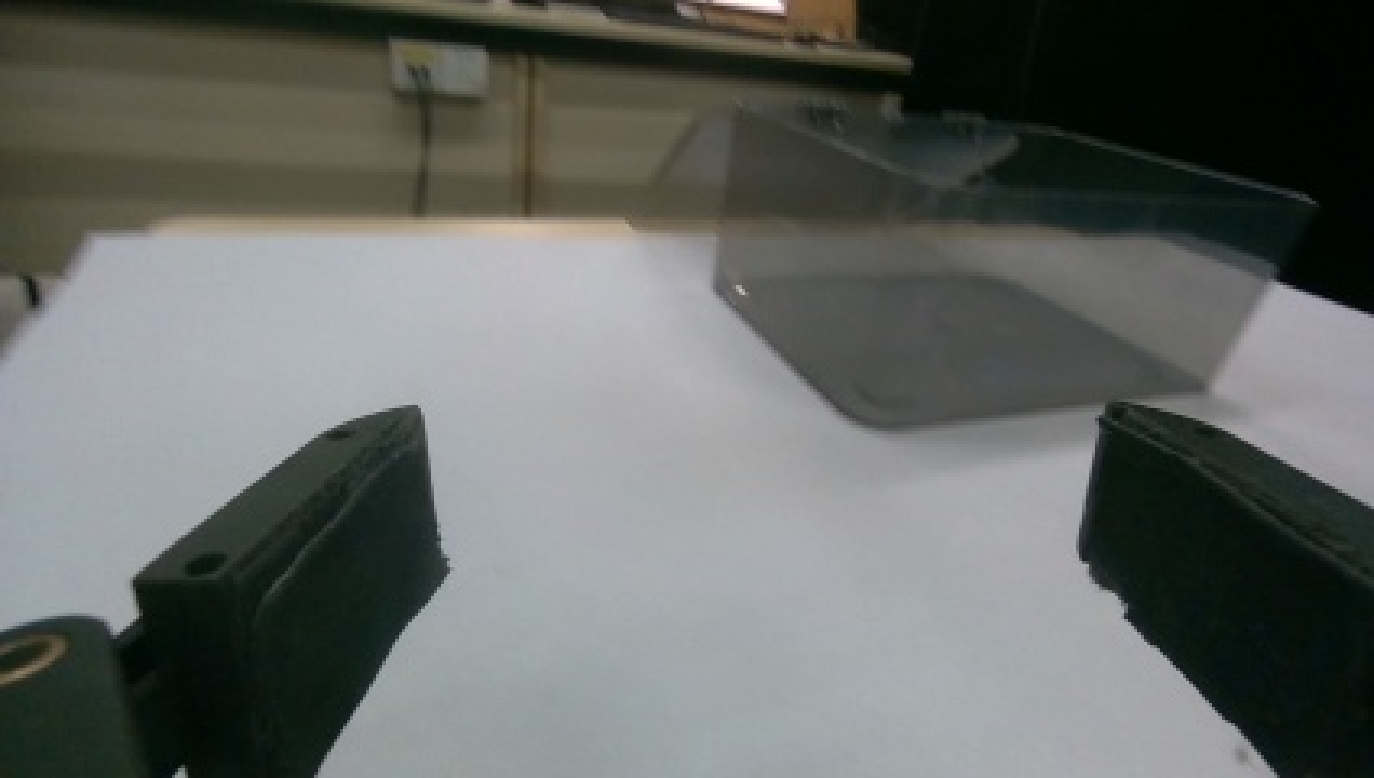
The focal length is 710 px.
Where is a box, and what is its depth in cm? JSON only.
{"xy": [973, 283], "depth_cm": 25.9}
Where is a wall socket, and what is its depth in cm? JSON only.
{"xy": [429, 66], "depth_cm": 127.9}
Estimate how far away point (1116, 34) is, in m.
1.264
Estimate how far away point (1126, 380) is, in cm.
32.9
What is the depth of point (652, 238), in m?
0.451
